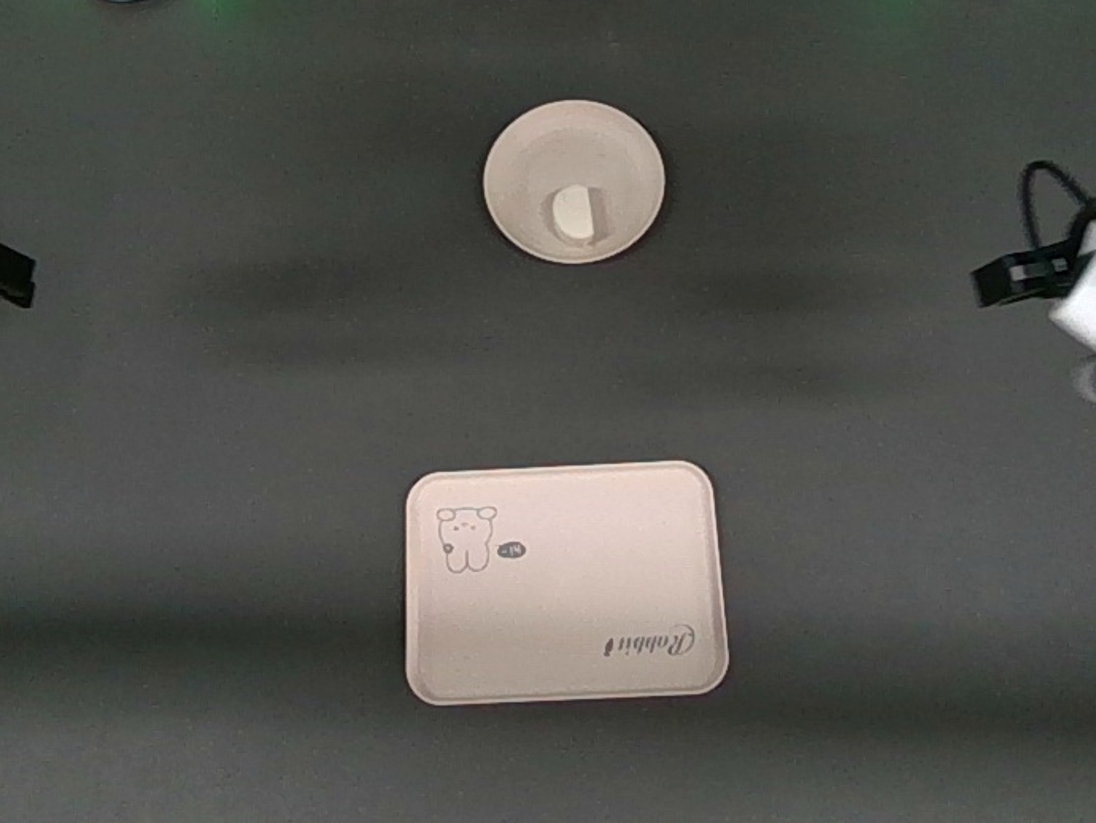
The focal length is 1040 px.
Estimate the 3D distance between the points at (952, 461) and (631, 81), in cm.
53.7
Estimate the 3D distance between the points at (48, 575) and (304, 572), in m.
0.257
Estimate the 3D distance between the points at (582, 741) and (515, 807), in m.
0.083
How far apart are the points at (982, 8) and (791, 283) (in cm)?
42.1
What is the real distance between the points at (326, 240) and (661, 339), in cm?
38.3
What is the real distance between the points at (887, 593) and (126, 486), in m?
0.762
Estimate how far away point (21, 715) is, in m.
0.986
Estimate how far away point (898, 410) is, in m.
1.051
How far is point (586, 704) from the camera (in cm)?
96.5
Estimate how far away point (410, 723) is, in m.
0.971
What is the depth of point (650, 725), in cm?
96.0
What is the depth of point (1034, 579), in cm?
98.6
